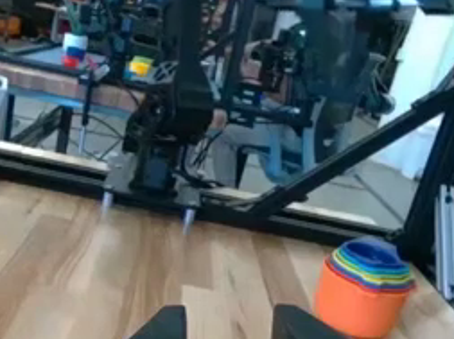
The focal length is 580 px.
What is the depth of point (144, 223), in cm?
71.5
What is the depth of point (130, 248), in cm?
63.2
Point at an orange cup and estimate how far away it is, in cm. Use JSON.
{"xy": [361, 311], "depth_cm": 52.9}
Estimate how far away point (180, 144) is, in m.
0.749
